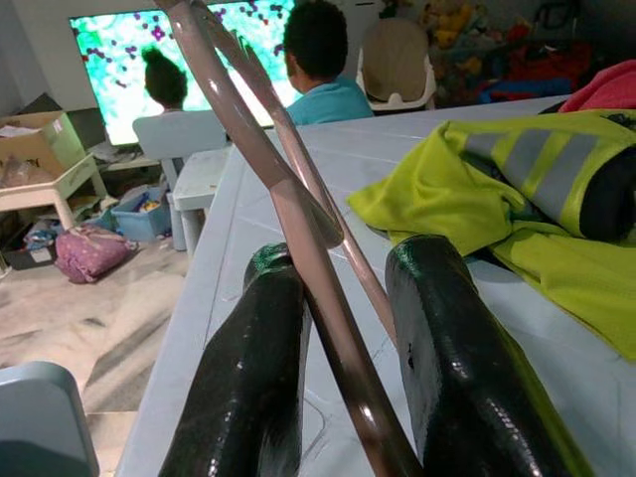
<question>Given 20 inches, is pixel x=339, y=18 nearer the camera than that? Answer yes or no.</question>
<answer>no</answer>
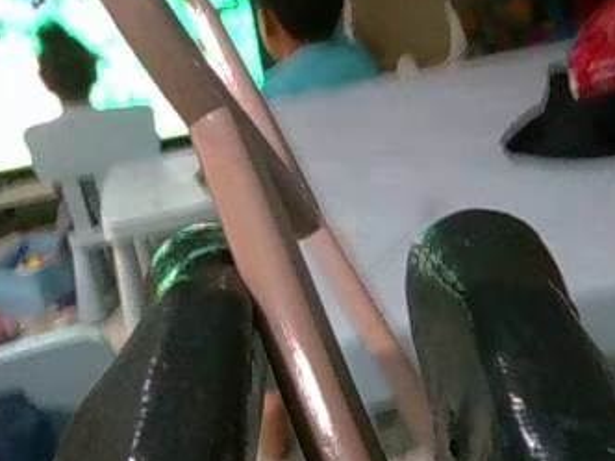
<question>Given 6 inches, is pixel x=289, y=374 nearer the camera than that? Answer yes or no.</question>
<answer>yes</answer>
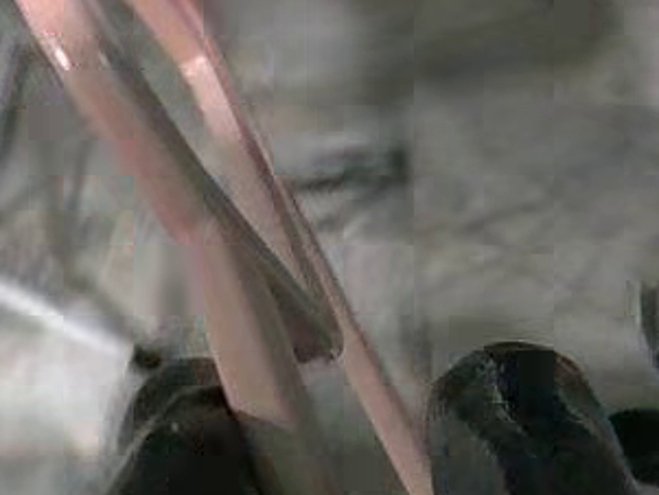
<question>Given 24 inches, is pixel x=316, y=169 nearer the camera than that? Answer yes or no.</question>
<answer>no</answer>
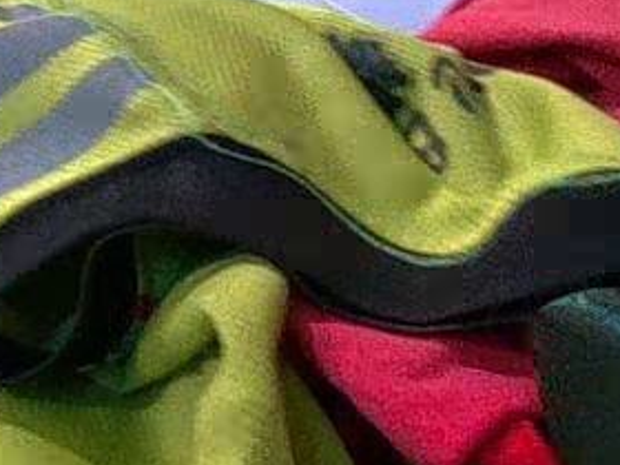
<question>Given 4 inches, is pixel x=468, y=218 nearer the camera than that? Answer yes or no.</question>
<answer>no</answer>
